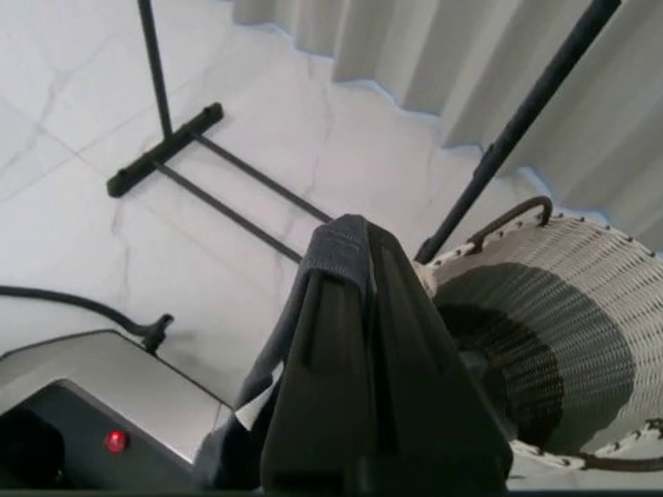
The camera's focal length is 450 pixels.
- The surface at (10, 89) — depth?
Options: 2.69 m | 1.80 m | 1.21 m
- 1.21 m
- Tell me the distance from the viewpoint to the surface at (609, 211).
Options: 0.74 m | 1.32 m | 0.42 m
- 1.32 m
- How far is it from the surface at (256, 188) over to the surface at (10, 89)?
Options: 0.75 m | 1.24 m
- 0.75 m
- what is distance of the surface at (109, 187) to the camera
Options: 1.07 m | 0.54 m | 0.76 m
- 1.07 m
